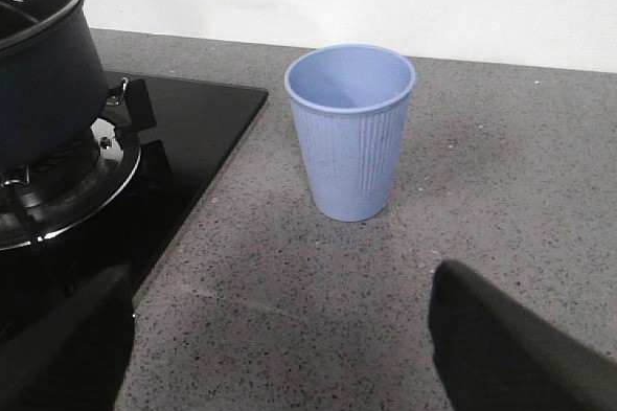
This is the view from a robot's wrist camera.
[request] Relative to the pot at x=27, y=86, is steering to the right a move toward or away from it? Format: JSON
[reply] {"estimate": "away from"}
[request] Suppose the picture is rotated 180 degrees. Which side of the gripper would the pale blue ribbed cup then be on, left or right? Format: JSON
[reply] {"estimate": "left"}
